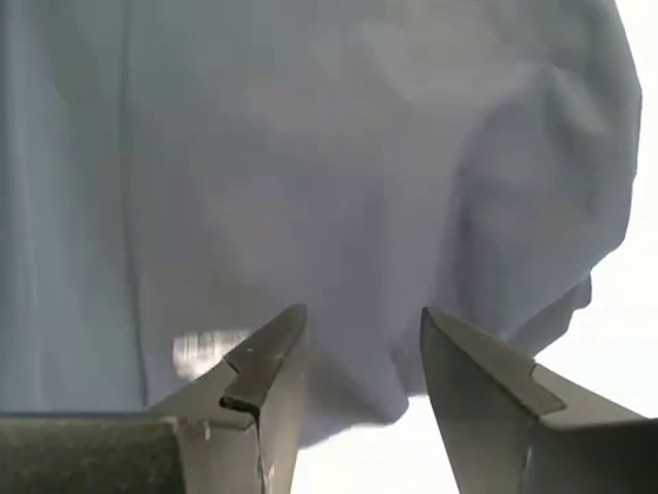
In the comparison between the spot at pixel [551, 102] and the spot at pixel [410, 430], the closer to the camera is the spot at pixel [410, 430].
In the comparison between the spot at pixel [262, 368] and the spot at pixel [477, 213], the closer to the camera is the spot at pixel [262, 368].
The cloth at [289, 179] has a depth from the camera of 19.9 centimeters.
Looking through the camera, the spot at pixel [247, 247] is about 19.2 centimeters away.
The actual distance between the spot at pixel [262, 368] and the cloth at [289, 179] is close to 13.8 centimeters.
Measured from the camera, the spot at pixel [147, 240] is 19.3 centimeters away.
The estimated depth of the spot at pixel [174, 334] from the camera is 18.5 centimeters.
